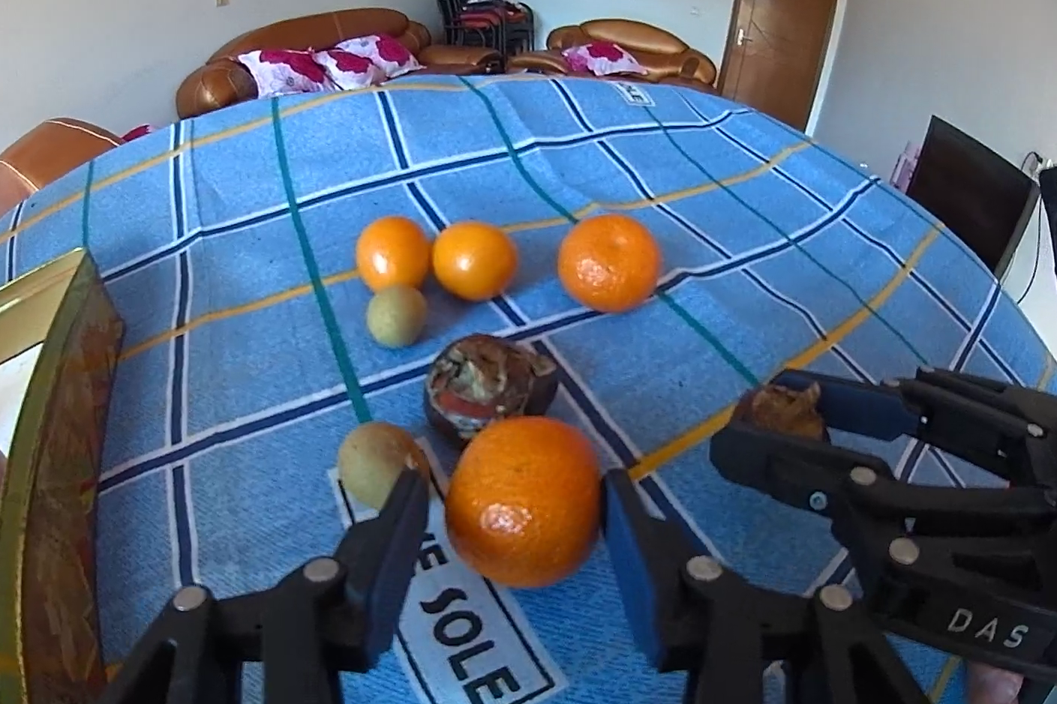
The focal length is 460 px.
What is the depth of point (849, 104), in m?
2.576
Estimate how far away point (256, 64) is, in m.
1.667
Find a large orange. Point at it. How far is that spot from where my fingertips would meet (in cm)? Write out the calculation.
Where the fingertips would meet: at (510, 487), depth: about 13.1 cm
Large orange: at (523, 498), depth: about 10.1 cm
Forward = object depth - fingertip depth = 10.1 - 13.1 = -3.0 cm
Right of the fingertips: about 0.3 cm
Down from the fingertips: about -0.5 cm
Distance = sqrt(forward^2 + right^2 + down^2) = sqrt((-3.0)^2 + 0.3^2 + (-0.5)^2) = 3.1 cm
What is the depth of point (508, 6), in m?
2.956
